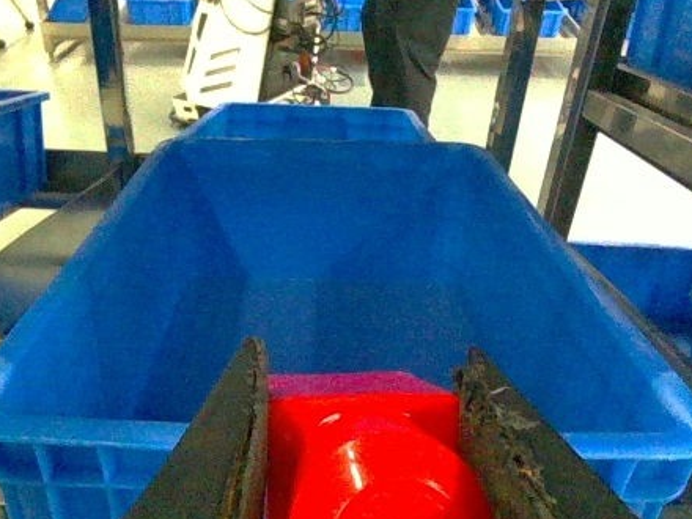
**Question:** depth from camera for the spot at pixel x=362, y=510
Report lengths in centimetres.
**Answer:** Around 7.5 cm.

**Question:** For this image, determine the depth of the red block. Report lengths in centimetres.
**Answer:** Around 7.6 cm.

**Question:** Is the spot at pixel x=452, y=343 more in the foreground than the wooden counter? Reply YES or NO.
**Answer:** The camera can't see the wooden counter from here.

